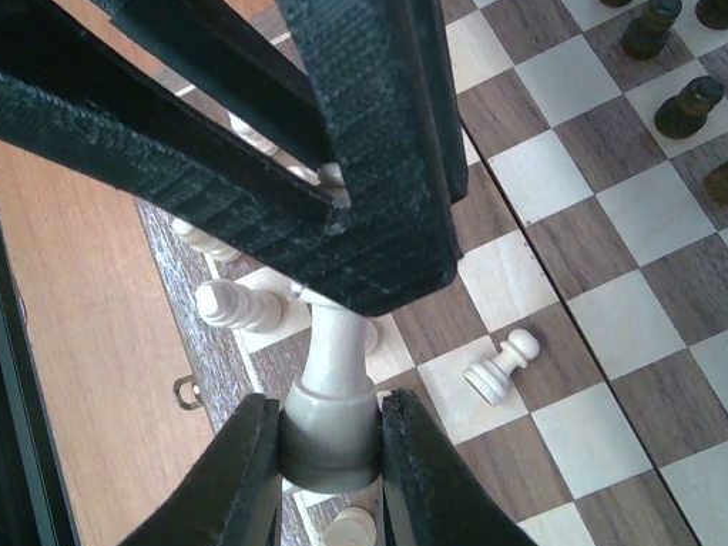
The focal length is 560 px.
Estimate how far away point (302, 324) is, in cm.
22.4
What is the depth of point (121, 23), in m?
0.09
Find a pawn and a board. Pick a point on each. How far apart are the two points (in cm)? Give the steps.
Pawn: at (680, 117), depth: about 19.5 cm
Board: at (628, 446), depth: about 18.7 cm
Difference in the image plane: about 11.5 cm
Depth difference = 19.5 - 18.7 = 0.8 cm
Distance = sqrt(difference in the image plane^2 + depth difference^2) = sqrt(11.5^2 + 0.8^2) = 11.5 cm
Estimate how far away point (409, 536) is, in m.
0.07
